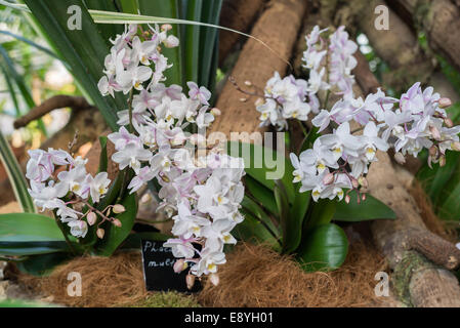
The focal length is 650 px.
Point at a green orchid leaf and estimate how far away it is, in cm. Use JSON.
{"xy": [264, 165], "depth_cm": 99.7}
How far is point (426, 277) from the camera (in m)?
0.958
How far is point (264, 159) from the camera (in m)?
1.000
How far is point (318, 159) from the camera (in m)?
0.840
